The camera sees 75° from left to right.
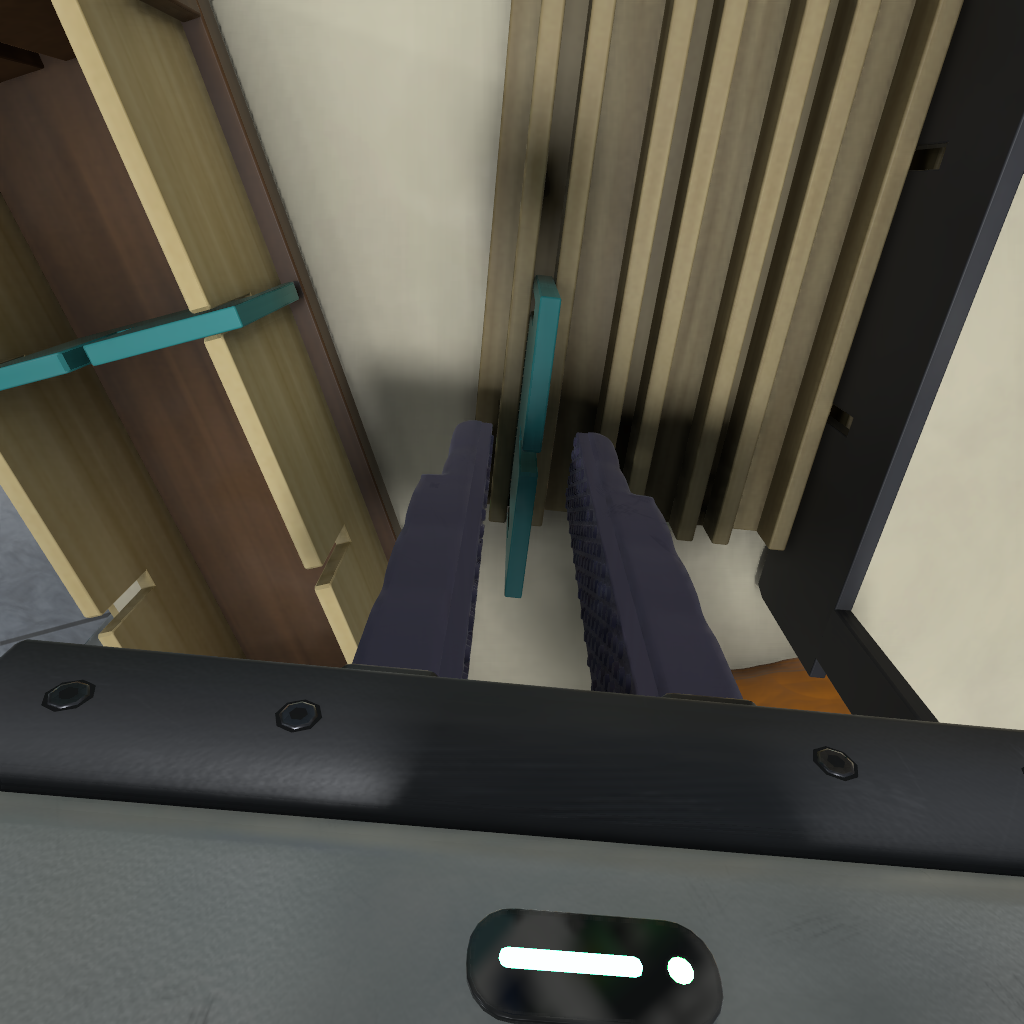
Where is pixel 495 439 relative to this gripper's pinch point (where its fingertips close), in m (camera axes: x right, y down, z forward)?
(-0.012, -0.014, 0.059)

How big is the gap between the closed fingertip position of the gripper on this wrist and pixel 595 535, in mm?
66

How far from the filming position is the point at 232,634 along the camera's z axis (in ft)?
0.986

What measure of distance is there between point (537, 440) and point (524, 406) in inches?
0.75

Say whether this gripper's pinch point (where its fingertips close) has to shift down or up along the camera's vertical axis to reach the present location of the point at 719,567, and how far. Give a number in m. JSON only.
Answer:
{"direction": "down", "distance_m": 0.040}

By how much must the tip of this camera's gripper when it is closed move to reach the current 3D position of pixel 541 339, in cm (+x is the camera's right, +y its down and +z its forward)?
(0.3, -3.4, -1.7)

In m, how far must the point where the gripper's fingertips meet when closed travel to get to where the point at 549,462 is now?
0.047

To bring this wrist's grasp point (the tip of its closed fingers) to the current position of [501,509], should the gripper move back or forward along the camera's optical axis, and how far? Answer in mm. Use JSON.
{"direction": "forward", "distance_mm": 55}

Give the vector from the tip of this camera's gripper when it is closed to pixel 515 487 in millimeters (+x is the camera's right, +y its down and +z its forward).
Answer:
(-4, 7, 17)

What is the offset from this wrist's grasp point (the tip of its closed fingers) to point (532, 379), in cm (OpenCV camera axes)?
(0.0, -2.4, -1.2)

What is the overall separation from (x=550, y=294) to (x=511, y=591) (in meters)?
0.097

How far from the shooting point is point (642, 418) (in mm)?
246

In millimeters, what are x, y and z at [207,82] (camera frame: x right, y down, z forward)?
(-96, -135, 210)

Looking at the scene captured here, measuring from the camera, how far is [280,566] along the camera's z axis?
286 millimetres

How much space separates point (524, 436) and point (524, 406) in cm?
1.8

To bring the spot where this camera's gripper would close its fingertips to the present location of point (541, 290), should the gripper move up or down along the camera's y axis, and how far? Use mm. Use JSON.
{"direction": "up", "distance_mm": 50}

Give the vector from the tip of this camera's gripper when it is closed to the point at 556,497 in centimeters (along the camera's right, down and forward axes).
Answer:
(1.3, 0.9, 7.0)

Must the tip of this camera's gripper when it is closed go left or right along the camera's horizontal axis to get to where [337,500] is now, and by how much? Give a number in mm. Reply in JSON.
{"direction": "left", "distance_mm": 69}

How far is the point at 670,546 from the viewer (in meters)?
0.140

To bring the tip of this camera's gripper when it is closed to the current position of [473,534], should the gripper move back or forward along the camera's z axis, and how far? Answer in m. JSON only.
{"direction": "back", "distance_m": 0.072}
